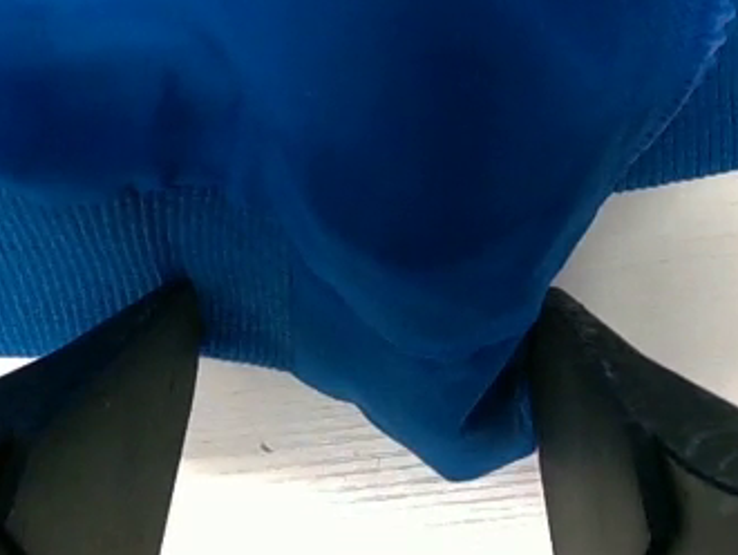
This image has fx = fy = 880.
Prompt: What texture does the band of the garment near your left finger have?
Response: It has a ribbed texture with fine parallel ridges.

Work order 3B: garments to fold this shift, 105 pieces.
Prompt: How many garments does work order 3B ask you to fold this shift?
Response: Work order 3B asks for 105 pieces to be folded.

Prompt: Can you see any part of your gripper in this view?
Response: Yes, both fingers

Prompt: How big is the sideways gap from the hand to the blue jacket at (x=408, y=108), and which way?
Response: About 8 millimeters right, I think.

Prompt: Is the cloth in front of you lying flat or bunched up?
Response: Bunched up

